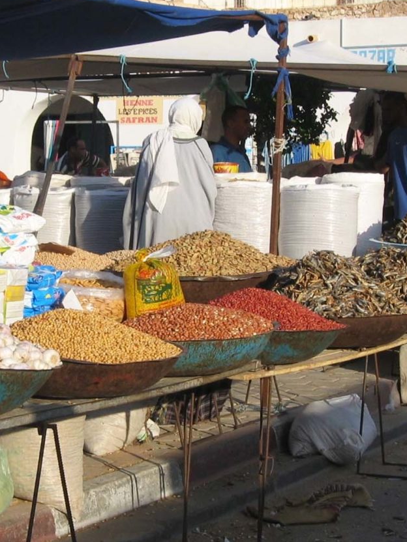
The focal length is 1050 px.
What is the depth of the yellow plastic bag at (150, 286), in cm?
493.4
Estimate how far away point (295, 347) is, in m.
4.742
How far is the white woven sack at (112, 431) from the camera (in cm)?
570.7
